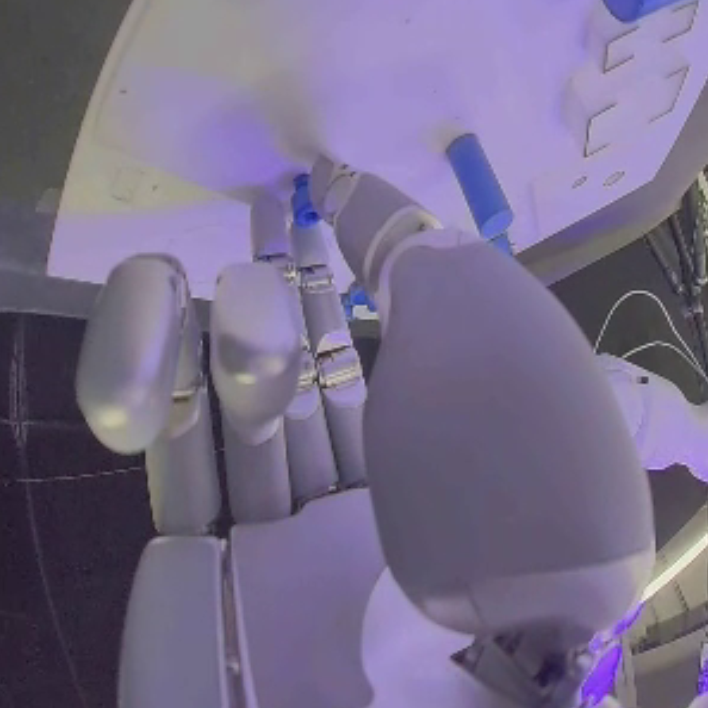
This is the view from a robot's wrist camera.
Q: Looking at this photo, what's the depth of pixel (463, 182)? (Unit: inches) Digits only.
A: 4.9
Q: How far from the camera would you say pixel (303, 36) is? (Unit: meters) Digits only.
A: 0.079
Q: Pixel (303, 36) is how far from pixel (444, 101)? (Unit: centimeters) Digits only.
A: 6.7
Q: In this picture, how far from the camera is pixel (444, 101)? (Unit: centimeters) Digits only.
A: 11.6
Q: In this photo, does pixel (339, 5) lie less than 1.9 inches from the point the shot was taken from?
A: no
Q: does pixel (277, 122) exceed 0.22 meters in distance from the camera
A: no
